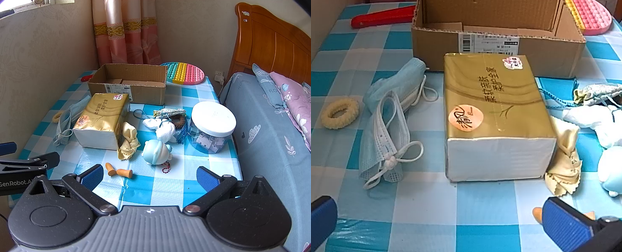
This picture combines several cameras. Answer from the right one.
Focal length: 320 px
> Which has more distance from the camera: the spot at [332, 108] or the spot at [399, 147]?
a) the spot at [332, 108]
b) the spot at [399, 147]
a
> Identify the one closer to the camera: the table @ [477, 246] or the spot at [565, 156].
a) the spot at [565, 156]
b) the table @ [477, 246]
b
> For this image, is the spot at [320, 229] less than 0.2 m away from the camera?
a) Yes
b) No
a
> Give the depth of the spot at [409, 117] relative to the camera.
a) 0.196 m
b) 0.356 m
b
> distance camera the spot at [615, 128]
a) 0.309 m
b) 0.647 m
a
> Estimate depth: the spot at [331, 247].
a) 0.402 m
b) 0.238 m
b
